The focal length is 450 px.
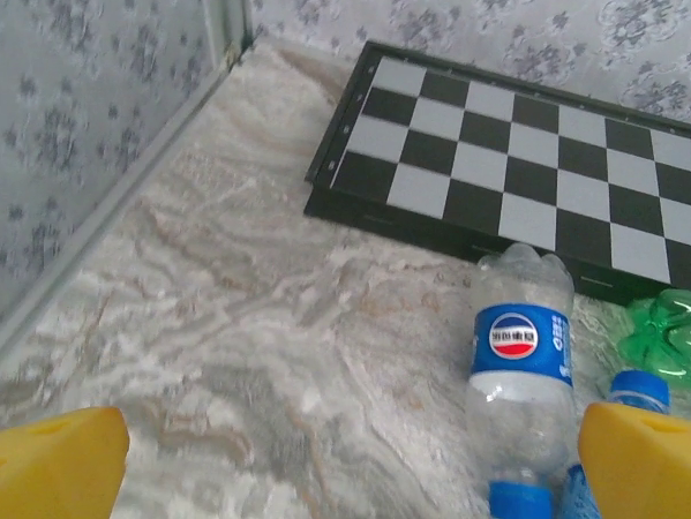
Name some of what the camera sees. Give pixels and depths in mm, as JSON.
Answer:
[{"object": "blue-label bottle", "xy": [521, 388], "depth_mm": 242}]

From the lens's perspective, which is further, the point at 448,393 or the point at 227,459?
the point at 448,393

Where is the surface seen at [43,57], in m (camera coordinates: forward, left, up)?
(0.295, 0.199, 0.133)

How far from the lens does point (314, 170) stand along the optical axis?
323mm

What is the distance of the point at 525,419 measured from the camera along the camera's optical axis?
0.780 feet

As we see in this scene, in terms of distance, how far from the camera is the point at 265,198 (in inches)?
14.09

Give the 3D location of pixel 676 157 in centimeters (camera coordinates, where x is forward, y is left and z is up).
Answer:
(36.9, -27.3, 8.4)

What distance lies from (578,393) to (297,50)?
1.352ft

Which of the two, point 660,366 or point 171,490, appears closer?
point 171,490

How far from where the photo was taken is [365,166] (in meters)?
0.331

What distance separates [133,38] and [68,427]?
0.380 meters

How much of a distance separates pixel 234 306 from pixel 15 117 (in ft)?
0.612

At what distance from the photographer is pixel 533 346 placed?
0.250 metres

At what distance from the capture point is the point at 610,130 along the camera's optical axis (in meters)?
0.379

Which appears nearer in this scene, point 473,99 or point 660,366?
point 660,366

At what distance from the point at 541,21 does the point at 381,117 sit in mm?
179

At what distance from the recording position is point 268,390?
28.0 cm

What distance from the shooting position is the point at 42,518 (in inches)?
2.74
